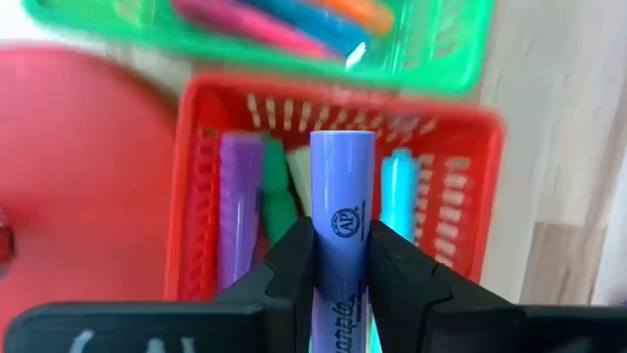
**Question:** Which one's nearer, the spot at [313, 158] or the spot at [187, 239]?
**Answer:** The spot at [313, 158].

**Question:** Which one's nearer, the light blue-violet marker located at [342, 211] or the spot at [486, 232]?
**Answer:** The light blue-violet marker located at [342, 211].

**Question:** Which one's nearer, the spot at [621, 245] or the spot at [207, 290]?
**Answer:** The spot at [207, 290].

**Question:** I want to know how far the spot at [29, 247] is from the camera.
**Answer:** 13.9 centimetres.

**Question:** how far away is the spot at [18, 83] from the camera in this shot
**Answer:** 13.3 centimetres.

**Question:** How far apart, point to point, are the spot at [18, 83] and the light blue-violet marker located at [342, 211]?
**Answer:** 14.2 centimetres.

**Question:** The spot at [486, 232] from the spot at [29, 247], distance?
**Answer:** 18.6 centimetres.

